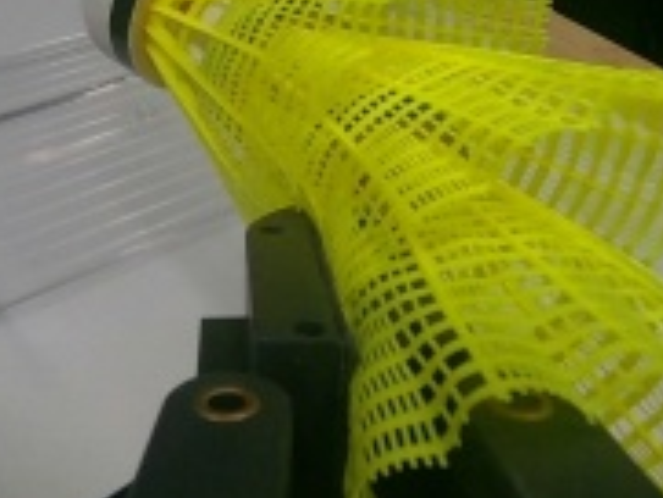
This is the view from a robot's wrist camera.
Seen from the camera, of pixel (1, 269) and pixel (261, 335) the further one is pixel (1, 269).
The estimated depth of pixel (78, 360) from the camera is 250 millimeters.
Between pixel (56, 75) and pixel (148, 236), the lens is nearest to pixel (148, 236).
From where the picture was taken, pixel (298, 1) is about 106 millimeters away.
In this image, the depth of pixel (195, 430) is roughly 63 millimeters.
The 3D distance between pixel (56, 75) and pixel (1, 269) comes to 129 millimeters.
